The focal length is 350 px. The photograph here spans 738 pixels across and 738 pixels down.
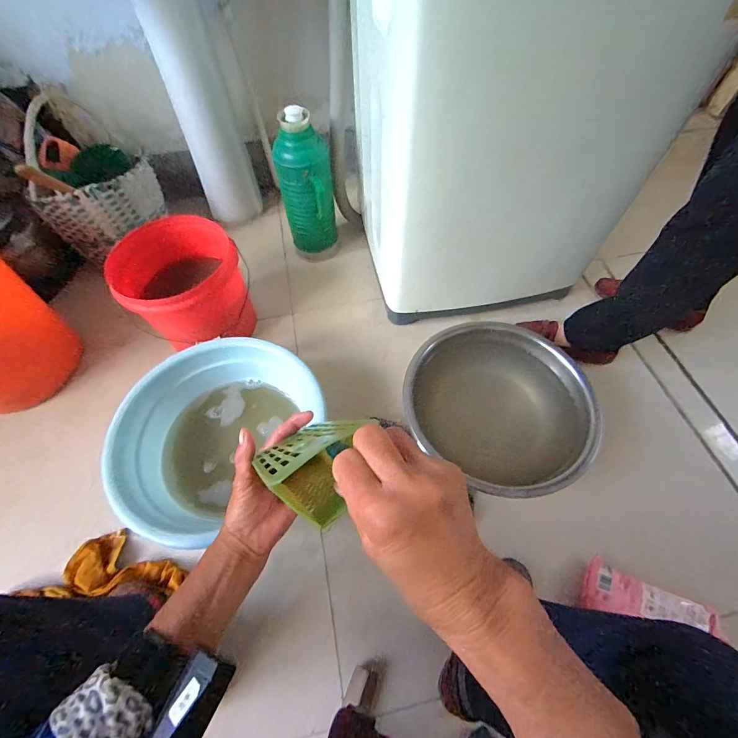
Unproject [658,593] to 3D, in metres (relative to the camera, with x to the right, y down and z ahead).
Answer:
(0.454, 0.351, 0.553)

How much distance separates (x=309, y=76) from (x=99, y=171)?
0.643 m

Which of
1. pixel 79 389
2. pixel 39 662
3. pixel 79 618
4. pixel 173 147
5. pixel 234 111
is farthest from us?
pixel 173 147

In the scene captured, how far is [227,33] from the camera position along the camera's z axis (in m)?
0.834

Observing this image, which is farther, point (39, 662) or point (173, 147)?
point (173, 147)

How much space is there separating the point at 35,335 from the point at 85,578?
48.6cm

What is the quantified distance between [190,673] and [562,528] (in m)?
0.605

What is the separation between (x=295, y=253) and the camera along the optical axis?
1.041 m

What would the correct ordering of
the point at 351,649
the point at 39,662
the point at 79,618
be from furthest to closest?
the point at 351,649
the point at 79,618
the point at 39,662

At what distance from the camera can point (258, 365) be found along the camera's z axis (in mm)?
776

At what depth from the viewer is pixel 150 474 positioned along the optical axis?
25.26 inches

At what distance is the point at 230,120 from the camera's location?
0.911 metres

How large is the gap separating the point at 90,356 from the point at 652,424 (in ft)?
4.214

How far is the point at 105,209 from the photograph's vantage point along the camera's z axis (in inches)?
33.35

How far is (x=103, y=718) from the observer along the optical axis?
23.8cm

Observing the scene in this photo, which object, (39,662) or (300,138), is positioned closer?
(39,662)

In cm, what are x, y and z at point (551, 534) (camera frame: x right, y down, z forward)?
(32.6, 29.6, 63.2)

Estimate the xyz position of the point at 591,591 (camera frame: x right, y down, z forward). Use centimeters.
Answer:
(35.8, 35.7, 56.6)

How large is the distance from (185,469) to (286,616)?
32.3 centimetres

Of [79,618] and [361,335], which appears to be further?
[361,335]

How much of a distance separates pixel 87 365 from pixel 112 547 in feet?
1.454

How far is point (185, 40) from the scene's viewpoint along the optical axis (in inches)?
29.58

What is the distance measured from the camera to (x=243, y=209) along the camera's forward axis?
1.066 metres
